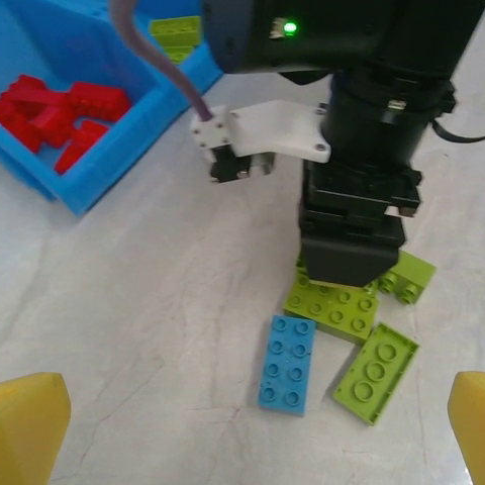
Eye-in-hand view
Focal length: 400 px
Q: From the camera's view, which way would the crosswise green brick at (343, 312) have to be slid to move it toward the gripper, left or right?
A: Left
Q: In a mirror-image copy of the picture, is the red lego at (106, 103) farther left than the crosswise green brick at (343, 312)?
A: No
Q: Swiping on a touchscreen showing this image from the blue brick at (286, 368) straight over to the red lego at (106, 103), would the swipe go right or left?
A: Left
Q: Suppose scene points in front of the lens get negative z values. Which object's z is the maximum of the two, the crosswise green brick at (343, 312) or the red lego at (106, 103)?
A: The crosswise green brick
